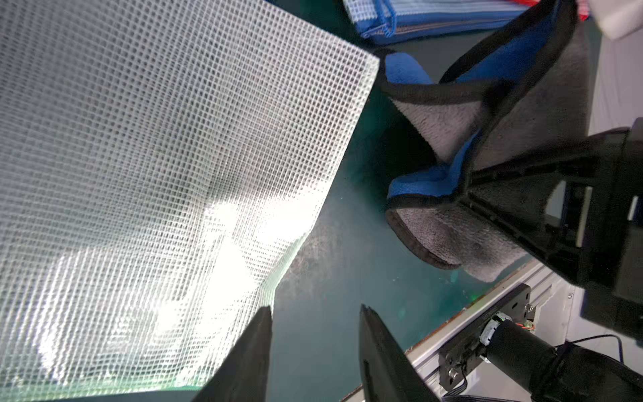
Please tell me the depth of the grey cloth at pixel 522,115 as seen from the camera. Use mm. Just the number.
97
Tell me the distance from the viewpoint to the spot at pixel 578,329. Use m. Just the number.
0.464
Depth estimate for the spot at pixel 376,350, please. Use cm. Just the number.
7.2
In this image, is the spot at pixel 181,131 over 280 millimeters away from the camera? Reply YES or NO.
NO
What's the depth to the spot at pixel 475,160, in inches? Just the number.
4.5
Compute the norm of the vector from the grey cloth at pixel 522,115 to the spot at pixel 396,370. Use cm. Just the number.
10.9
